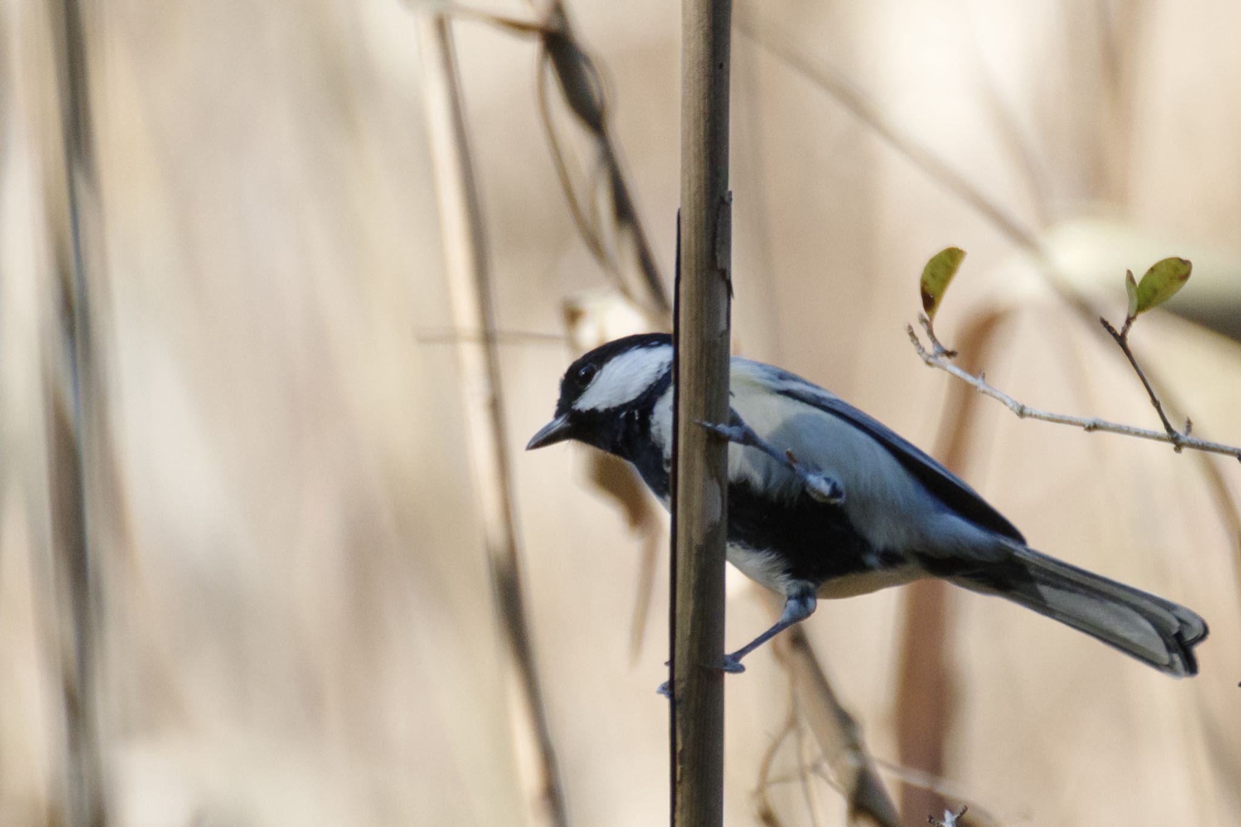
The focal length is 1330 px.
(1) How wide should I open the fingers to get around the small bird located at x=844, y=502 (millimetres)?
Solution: about 55 mm
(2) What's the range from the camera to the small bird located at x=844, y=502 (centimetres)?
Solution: about 25.4 cm
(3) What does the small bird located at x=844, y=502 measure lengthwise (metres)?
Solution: about 0.134 m
